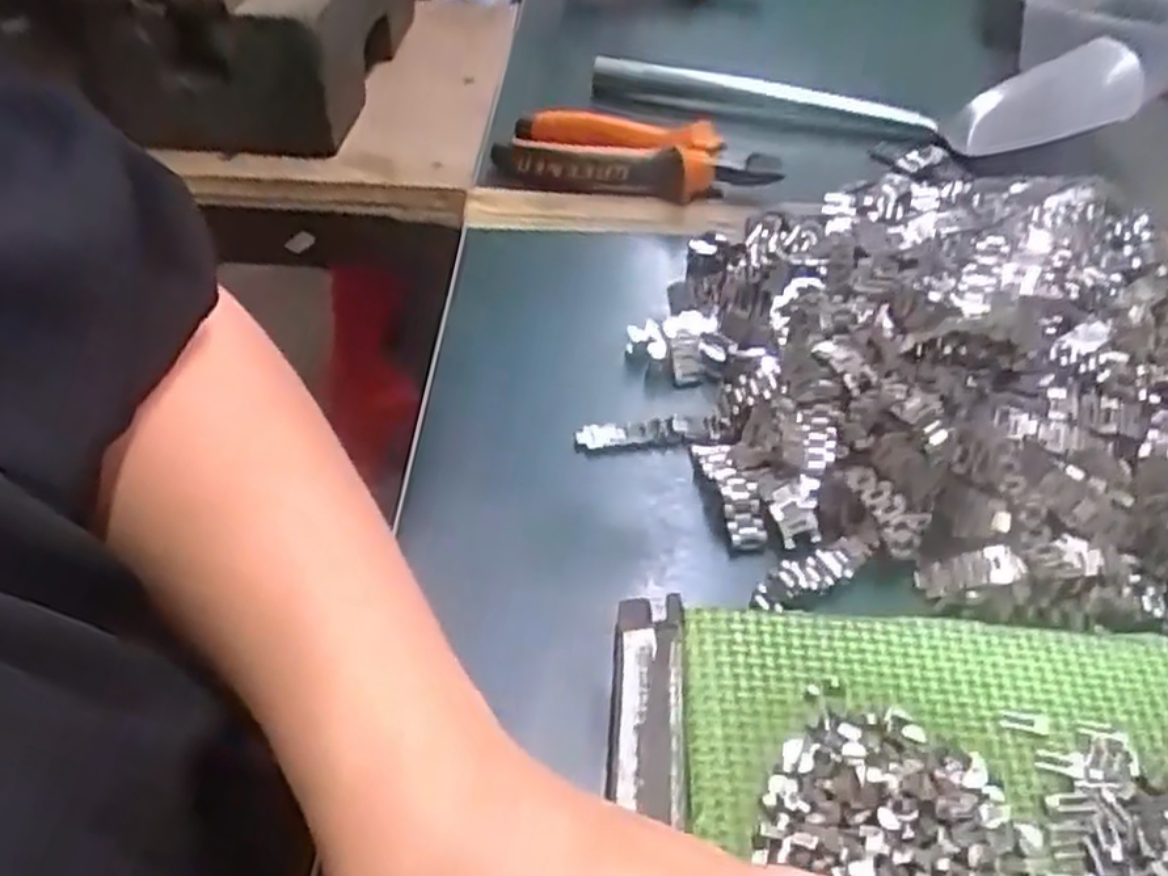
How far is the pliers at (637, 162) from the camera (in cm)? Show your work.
Edge pixels: (490, 149), (784, 175)
Physical size parallel to the image plane ≈ 15.4 cm
Size in pixels = √((784 − 490)² + (175 − 149)²) = 295 px
Focal length ≈ 970 px
Depth = focal length × physical size ÷ size in pixels = 970 × 15.4 ÷ 295 = 50.6 cm
